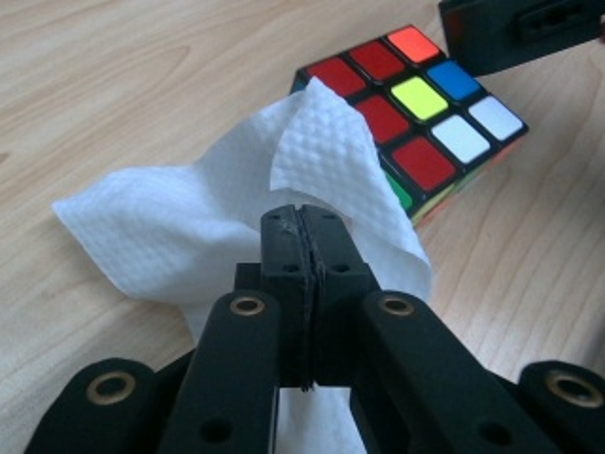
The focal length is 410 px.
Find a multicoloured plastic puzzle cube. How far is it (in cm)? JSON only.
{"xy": [414, 104], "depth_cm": 12.5}
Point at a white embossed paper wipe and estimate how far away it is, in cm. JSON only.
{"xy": [208, 227], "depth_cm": 10.5}
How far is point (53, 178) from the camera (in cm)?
15.7
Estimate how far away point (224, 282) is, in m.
0.11
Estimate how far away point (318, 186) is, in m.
0.09
